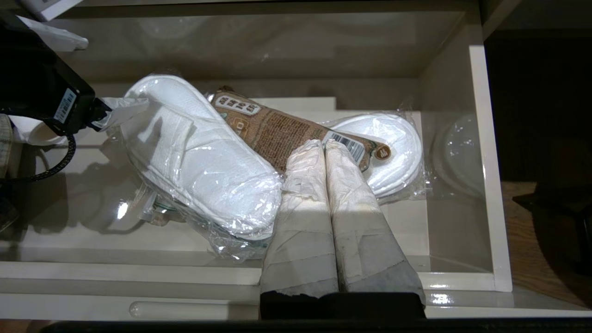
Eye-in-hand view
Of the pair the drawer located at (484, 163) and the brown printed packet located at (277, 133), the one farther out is the brown printed packet.
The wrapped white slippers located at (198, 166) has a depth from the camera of 12.1 inches.
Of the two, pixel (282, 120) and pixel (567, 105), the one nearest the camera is pixel (282, 120).
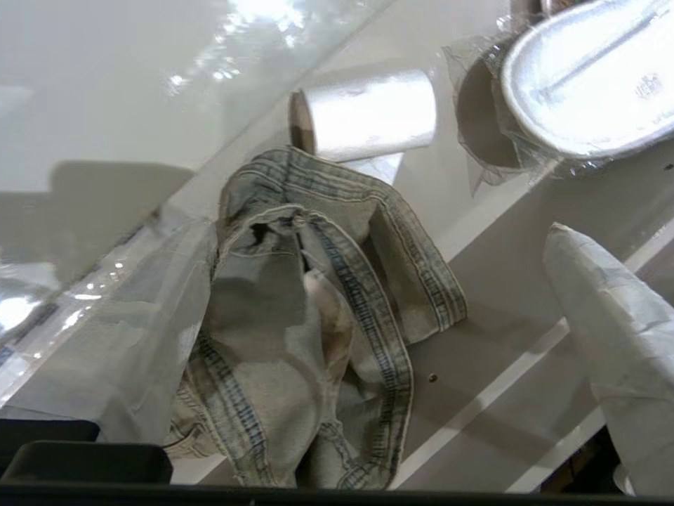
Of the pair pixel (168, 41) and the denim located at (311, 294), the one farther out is the denim located at (311, 294).
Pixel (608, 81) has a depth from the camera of 14.1 inches.
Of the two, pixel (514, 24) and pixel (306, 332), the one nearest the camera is pixel (306, 332).
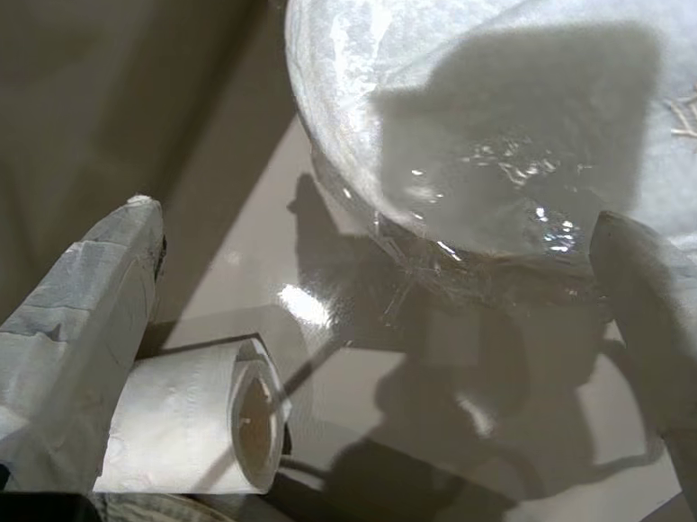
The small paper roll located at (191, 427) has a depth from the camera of 9.9 inches.
